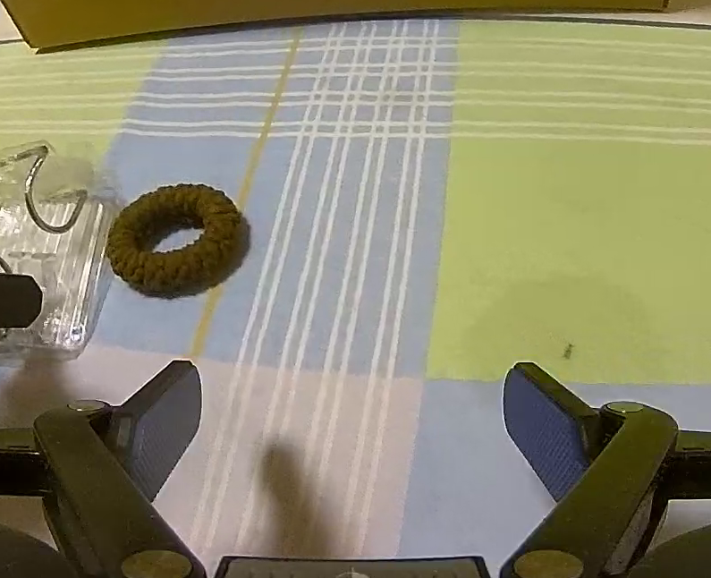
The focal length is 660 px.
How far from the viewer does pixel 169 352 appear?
218 mm

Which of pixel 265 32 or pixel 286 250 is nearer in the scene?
pixel 286 250

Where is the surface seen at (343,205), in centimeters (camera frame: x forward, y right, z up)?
(23.9, -0.4, 3.0)

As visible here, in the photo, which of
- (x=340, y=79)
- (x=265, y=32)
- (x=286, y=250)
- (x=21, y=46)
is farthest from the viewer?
(x=21, y=46)

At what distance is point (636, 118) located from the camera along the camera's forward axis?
23.9 centimetres

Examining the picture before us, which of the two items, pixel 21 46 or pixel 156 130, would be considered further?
pixel 21 46

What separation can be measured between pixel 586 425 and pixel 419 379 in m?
0.10

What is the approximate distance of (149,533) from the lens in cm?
6.6

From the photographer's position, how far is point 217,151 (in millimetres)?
263

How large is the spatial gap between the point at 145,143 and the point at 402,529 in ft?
0.62

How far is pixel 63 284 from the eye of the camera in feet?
0.77

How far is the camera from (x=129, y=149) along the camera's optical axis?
0.27 metres

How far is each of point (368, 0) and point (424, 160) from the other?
3.57 inches

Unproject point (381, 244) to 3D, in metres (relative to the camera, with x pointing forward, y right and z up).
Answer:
(0.228, 0.009, 0.015)

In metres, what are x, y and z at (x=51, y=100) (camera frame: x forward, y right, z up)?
(0.299, -0.152, 0.091)

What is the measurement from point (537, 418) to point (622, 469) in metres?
0.04

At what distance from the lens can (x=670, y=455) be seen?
3.39 inches

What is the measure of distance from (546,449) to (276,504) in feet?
0.33

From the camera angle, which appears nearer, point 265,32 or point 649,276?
point 649,276

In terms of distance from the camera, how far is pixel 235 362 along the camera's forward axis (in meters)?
0.21

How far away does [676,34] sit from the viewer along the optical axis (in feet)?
0.85

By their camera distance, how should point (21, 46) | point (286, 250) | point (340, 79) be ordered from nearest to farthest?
point (286, 250)
point (340, 79)
point (21, 46)

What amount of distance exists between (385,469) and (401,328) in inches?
1.79
